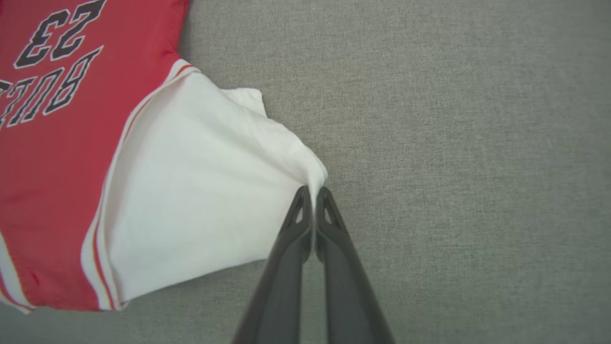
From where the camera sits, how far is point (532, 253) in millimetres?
136

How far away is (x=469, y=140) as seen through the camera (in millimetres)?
152

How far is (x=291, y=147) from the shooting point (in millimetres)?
140

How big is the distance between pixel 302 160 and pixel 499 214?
126 mm

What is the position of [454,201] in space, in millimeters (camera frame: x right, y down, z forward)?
(94, 19, 146)

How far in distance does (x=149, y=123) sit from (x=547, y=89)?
27.8 centimetres

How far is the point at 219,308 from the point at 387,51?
0.217m

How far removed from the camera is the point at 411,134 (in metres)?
0.157

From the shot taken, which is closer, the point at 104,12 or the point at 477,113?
the point at 477,113

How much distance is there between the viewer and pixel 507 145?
14.9cm

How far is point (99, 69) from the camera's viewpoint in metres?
0.178

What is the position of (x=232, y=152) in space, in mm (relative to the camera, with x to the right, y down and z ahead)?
(-47, -12, 149)

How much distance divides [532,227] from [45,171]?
0.335 meters

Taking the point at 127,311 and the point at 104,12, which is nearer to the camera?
the point at 127,311

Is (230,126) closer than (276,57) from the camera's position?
Yes

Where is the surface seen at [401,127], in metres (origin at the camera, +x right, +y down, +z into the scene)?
(0.065, -0.030, 0.158)

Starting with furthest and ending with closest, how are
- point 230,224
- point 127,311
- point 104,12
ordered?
point 104,12
point 127,311
point 230,224

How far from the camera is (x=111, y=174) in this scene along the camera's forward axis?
0.153m

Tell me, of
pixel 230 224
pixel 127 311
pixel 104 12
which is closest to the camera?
pixel 230 224

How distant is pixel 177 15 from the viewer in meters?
0.188

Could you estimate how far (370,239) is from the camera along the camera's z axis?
0.489 ft

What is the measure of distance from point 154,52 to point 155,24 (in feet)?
0.091

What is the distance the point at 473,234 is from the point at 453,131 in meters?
0.067
